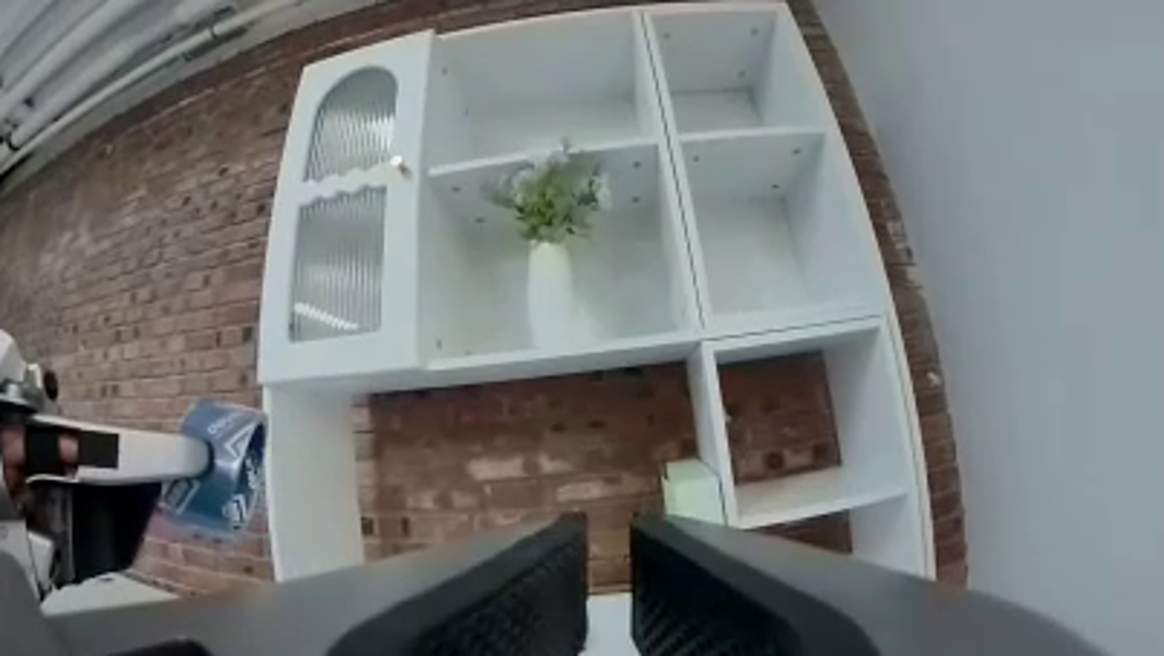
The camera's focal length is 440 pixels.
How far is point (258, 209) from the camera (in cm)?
108.4
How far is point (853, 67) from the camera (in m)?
1.06
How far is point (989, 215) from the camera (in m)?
0.69
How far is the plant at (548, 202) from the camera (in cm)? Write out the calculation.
Real size ≈ 15.1 cm
Edge pixels: (518, 222), (599, 171)
Size in the image = √((599 − 518)² + (222 − 171)²) = 96 px
Distance = focal length × real size / size in the image = 440 × 15.1 / 96 = 69.2 cm
